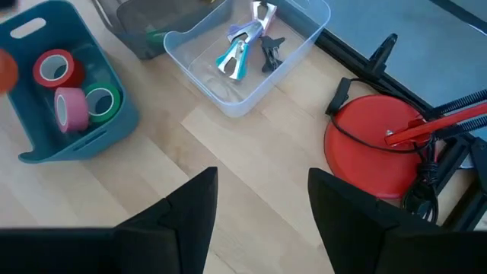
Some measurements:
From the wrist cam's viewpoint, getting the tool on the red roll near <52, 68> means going up.
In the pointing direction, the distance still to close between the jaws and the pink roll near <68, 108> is 21.9 centimeters.
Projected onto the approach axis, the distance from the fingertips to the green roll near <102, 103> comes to 27.6 centimeters.
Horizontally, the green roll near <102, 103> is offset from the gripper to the left.
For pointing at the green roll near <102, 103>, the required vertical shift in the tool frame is down.
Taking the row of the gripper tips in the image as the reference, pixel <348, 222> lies below it.
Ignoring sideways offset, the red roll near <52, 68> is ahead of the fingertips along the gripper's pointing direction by 29.2 centimeters.
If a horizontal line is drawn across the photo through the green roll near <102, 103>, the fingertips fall below it.
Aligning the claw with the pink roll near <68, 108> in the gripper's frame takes 24.0 centimeters left and 2.3 centimeters down.
